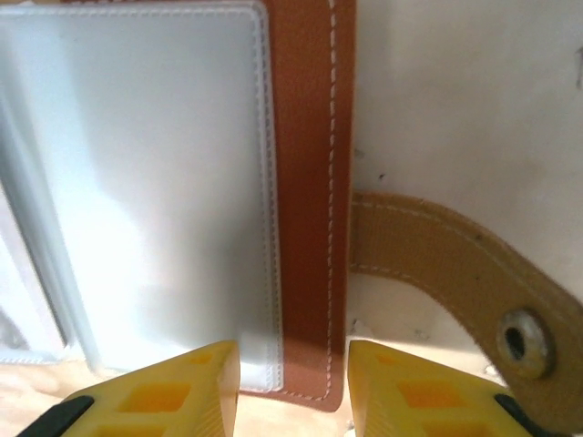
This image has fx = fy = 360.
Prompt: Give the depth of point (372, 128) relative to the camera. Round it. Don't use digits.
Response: eight centimetres

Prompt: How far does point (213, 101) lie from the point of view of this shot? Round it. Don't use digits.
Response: seven centimetres

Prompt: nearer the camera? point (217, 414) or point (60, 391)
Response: point (217, 414)

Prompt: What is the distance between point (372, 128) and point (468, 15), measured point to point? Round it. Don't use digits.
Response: three centimetres

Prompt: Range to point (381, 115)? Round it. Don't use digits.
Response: eight centimetres

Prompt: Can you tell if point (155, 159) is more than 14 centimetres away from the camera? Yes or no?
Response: no

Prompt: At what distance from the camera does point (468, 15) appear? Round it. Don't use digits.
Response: seven centimetres

